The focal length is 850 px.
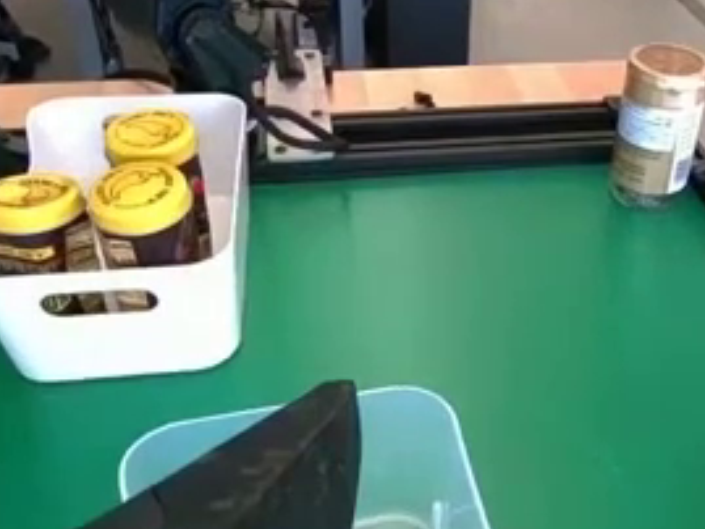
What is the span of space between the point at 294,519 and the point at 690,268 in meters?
0.546

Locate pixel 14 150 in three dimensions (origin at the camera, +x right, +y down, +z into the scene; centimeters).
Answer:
(-23.5, -8.1, 65.3)

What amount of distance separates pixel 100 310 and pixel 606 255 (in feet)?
1.094

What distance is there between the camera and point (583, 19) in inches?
126.50

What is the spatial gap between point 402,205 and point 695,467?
303 mm

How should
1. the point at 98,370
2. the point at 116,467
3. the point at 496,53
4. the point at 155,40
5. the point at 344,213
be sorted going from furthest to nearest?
the point at 496,53
the point at 344,213
the point at 155,40
the point at 98,370
the point at 116,467

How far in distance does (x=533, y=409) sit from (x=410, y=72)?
0.445 metres

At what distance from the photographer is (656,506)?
419 mm

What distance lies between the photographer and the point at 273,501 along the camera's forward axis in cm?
7.8

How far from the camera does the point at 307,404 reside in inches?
3.89

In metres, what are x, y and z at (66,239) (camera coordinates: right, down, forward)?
(-0.144, -0.013, 0.470)

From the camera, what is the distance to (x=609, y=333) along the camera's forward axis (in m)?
0.526

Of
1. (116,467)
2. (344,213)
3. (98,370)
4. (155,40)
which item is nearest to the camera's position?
(116,467)

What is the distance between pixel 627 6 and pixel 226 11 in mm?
3096

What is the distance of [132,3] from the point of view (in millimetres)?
596

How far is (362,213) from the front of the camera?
64.6 cm

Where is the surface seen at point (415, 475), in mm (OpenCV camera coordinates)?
(31, 100, 403)

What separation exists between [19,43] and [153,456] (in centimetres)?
228.0

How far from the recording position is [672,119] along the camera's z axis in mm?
583

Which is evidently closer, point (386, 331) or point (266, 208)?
point (386, 331)

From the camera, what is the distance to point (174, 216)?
0.465 meters

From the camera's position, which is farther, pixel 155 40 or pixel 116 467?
pixel 155 40

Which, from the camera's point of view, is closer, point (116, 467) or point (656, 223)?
point (116, 467)
